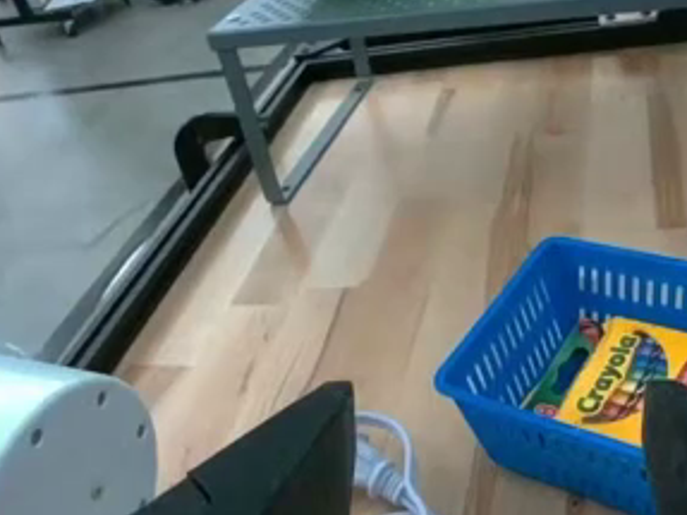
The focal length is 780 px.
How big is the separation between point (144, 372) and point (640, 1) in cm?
35.1

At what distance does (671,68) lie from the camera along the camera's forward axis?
616 millimetres

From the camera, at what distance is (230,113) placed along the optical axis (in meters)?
0.663

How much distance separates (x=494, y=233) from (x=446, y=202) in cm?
5.6

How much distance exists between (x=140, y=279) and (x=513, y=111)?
0.319 meters

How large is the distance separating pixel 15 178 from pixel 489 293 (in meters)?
2.978

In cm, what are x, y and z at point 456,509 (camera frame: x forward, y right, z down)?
(33.4, 5.0, 11.0)

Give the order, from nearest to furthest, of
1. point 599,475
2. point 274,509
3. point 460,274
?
point 274,509
point 599,475
point 460,274

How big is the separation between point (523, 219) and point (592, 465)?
0.759 ft

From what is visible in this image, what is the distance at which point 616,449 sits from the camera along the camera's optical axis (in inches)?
10.77

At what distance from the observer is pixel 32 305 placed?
231.4cm

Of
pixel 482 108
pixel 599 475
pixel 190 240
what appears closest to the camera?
pixel 599 475

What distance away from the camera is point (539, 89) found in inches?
25.37

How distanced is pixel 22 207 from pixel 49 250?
39.1 centimetres

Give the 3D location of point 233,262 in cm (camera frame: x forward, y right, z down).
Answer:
(54.8, -7.4, 0.4)

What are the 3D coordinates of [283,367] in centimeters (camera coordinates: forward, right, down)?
(44.3, -3.2, 6.2)

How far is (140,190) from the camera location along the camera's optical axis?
9.010ft

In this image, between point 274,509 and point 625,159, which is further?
point 625,159

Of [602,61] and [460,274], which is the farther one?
[602,61]

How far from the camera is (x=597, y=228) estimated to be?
47.1 cm

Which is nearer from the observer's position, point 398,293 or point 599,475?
point 599,475

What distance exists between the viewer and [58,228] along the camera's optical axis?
267.3 cm

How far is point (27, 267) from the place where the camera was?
8.240ft
